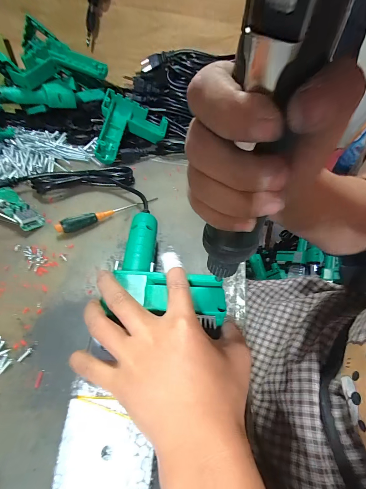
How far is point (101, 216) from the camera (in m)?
0.34
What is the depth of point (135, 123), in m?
0.43
